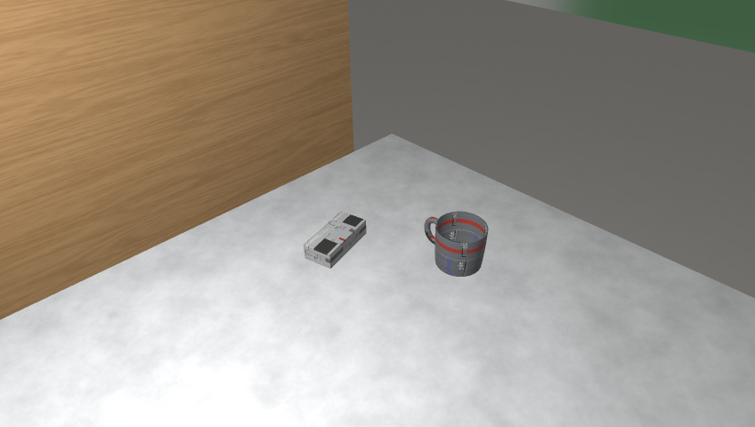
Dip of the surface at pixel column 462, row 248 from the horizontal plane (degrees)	89 degrees
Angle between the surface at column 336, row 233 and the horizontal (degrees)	0 degrees
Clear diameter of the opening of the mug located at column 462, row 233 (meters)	0.076 metres
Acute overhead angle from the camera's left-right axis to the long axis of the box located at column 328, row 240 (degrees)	59 degrees
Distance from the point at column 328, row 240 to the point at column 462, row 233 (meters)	0.214 metres
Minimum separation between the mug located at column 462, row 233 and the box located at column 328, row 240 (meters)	0.100 metres
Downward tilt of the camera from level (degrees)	36 degrees
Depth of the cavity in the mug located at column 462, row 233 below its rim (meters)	0.061 metres
